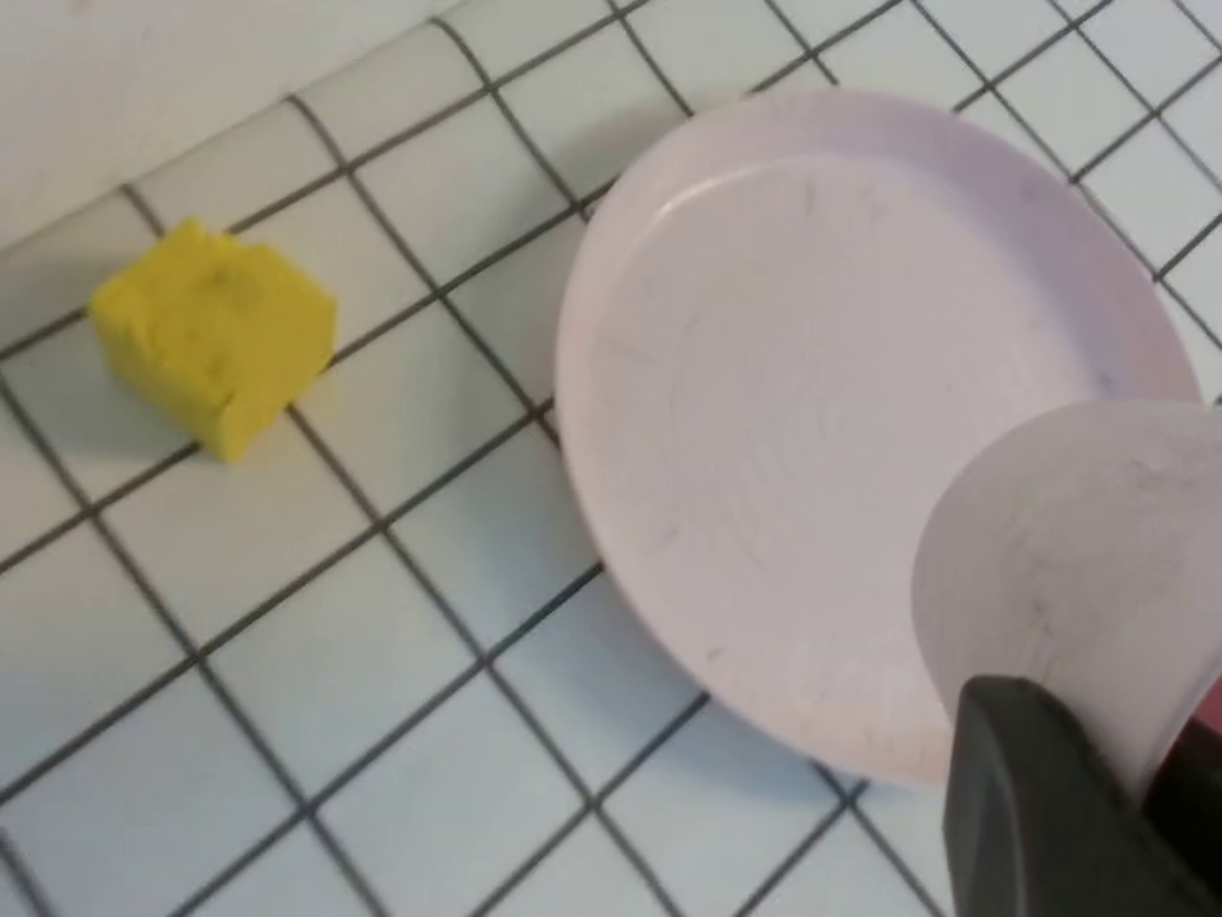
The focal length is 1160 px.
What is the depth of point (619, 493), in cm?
28.9
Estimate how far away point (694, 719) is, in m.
0.282
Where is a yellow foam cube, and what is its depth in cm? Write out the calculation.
Pixel: (212, 335)
Edge pixels: (137, 261), (298, 395)
Apparent span = √((298 - 137)² + (395 - 261)²) = 209 px
True span ≈ 4.6 cm
Distance = focal length × true span / apparent span = 1160 × 4.6 / 209 = 25.5 cm
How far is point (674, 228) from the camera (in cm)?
32.3
